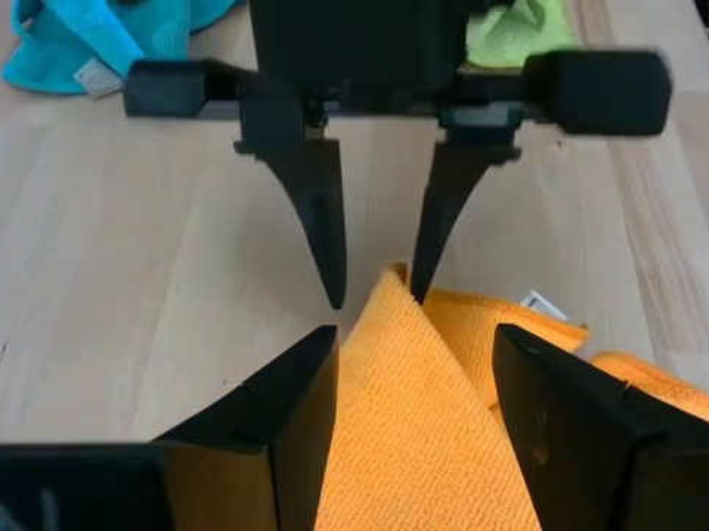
> Along the viewing direction, how far away is the spot at pixel 454,314? No need to be exact. Use a full sentence.
The camera sees the spot at pixel 454,314 at a depth of 0.20 m.
> Estimate how far from the lens the spot at pixel 505,49 is. No need to be exact. Use a full sentence.
In this image, the depth of the spot at pixel 505,49 is roughly 0.31 m.
> Work out how far the spot at pixel 132,47 is from the camera's viewpoint. No need to be exact. Use a full sentence.
Judging by eye, the spot at pixel 132,47 is 0.27 m from the camera.
> So how far away from us is the spot at pixel 681,221 in this picture? No need to be exact. Use a full sentence.
From the lens, the spot at pixel 681,221 is about 0.26 m away.
